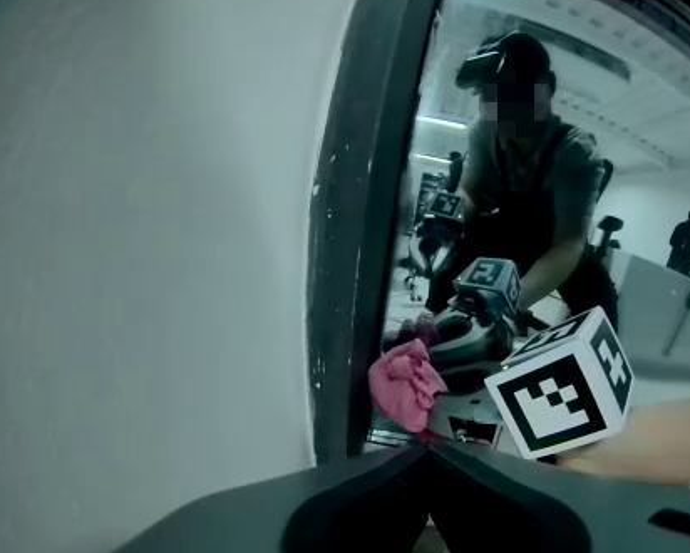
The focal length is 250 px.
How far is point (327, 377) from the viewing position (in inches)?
7.81

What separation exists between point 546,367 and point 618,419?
0.178 ft

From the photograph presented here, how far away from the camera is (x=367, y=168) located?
0.504 feet

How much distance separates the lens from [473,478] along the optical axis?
0.056m

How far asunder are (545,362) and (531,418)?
0.038m

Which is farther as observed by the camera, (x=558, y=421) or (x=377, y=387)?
(x=377, y=387)

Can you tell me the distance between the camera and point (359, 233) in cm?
16.3

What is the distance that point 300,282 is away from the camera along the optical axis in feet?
0.613

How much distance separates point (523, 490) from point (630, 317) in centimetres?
135.4

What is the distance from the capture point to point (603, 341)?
0.096m

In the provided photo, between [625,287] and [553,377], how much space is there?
119.3cm

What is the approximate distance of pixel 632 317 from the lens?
0.651 meters

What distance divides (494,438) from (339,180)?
207mm

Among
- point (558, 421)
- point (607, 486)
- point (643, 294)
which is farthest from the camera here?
point (643, 294)

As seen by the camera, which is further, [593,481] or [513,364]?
[513,364]

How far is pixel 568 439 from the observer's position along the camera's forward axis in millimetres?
88

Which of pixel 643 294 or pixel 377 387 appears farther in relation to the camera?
pixel 643 294

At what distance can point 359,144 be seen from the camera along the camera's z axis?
15.2 cm

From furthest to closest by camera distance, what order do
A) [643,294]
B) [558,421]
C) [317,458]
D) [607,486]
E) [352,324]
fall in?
[643,294] → [317,458] → [352,324] → [558,421] → [607,486]

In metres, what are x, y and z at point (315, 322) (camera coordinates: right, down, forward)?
(-0.022, 0.034, 0.190)

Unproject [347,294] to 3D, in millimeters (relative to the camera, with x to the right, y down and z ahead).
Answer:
(1, 12, 175)

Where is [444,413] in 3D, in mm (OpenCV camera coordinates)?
(77, 111, 174)
